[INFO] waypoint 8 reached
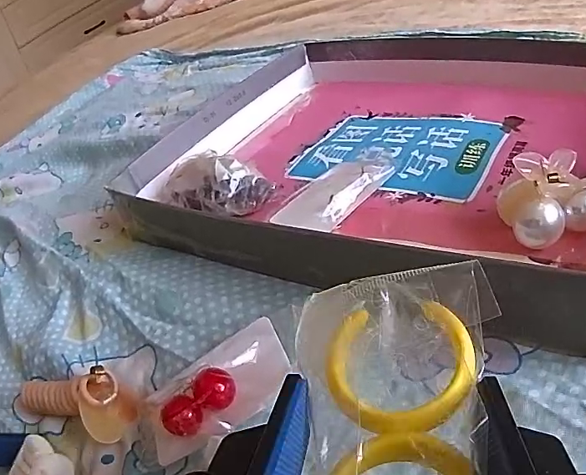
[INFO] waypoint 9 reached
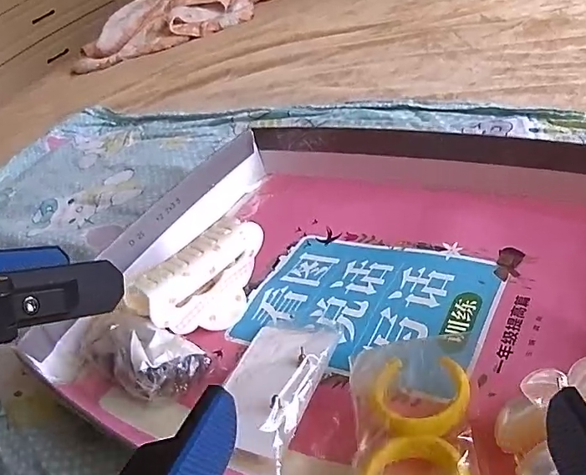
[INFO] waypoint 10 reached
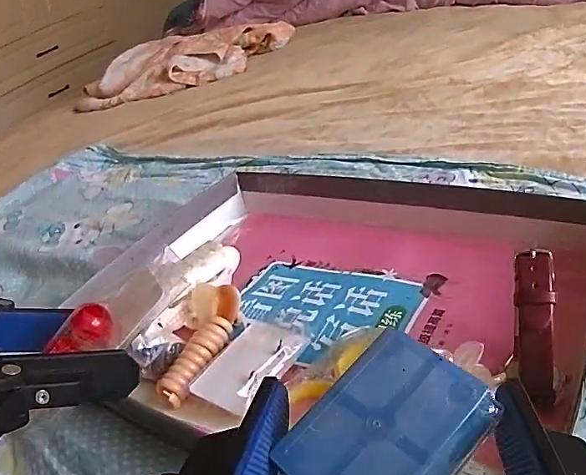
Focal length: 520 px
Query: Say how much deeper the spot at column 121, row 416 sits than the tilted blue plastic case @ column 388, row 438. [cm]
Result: Roughly 17.1cm.
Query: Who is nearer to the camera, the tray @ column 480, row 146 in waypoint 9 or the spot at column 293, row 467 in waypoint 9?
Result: The spot at column 293, row 467 in waypoint 9.
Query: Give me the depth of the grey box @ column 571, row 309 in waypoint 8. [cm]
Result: Roughly 15.2cm.
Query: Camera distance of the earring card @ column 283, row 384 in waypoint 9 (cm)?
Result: Roughly 20.1cm.
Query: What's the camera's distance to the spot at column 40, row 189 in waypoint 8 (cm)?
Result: Roughly 48.1cm.
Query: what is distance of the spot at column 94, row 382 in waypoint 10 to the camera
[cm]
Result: Roughly 16.3cm.
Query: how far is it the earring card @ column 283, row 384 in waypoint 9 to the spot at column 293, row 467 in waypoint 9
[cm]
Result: Roughly 3.4cm.
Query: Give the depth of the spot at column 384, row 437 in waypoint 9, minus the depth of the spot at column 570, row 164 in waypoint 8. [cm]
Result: -3.9cm.
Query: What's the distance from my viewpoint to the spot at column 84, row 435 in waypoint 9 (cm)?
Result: Roughly 22.5cm.
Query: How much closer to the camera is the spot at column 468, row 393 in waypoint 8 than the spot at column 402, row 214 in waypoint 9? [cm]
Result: 18.6cm.
